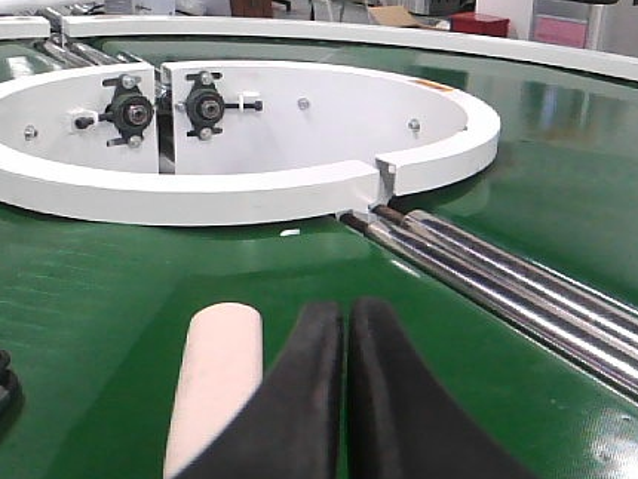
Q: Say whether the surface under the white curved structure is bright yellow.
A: No, the surface is green.
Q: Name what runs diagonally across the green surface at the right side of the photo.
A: shiny metal rods
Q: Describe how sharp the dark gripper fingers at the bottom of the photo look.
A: The dark gripper fingers look blurry and out of focus.
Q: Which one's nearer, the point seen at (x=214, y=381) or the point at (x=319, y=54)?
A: I'd say the point seen at (x=214, y=381).
